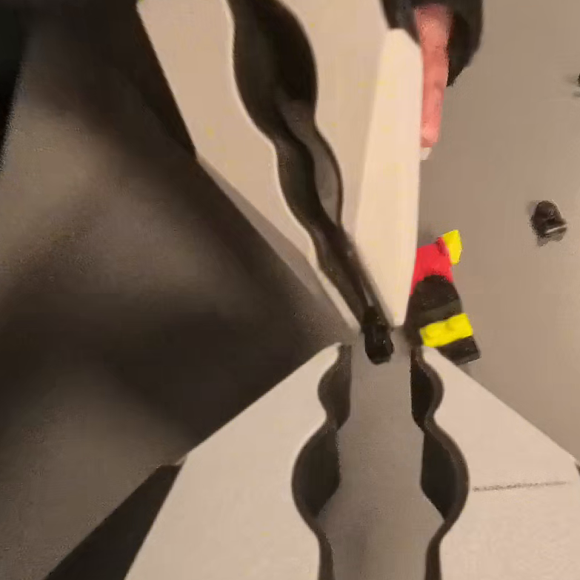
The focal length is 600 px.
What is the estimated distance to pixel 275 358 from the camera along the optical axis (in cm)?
21.9

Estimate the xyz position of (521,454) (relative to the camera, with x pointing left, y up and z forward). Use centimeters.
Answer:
(-3.8, -2.7, 9.0)

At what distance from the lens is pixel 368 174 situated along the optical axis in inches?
5.58

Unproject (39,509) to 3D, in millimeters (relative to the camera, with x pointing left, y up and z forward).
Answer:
(87, -80, 217)

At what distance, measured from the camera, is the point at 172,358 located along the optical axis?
0.23 metres

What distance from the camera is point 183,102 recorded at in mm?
171

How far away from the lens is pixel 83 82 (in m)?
0.33

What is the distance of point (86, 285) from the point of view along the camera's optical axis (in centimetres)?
26.3

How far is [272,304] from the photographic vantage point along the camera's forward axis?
232 millimetres

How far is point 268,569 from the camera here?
0.07 m

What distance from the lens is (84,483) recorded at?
216 mm

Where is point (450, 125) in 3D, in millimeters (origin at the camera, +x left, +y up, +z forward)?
(-66, 63, 249)
